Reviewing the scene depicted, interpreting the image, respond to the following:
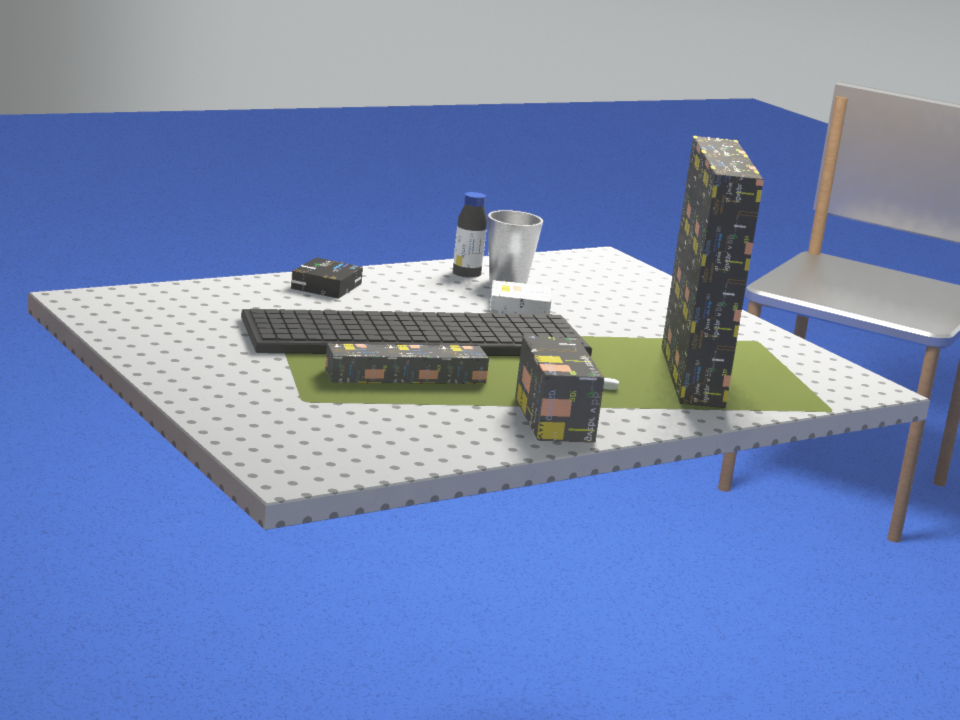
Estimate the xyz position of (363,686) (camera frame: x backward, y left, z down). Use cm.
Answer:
(-287.3, 19.1, 53.5)

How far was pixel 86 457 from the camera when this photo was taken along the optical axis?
3.613m

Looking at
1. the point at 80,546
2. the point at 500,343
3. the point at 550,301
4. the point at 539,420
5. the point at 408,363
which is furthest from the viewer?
the point at 80,546

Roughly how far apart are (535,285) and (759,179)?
48.4 centimetres

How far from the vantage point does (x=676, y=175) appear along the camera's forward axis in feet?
21.815

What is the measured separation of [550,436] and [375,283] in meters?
0.572

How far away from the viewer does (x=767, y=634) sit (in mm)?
3200

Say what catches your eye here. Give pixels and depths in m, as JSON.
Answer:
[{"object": "box", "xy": [710, 270], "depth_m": 2.072}]

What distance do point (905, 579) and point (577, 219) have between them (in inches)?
102.46

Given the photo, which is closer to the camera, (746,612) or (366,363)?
(366,363)

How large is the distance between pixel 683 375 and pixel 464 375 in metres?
0.265

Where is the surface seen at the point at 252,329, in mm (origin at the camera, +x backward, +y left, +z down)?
(-2174, 282, -38)

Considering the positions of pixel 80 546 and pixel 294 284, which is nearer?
pixel 294 284

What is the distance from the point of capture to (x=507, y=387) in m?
2.118

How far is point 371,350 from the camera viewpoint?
2.090 m

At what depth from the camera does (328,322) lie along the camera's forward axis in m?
2.231

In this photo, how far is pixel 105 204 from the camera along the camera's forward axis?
5.419 metres

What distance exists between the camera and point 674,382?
2.183 metres
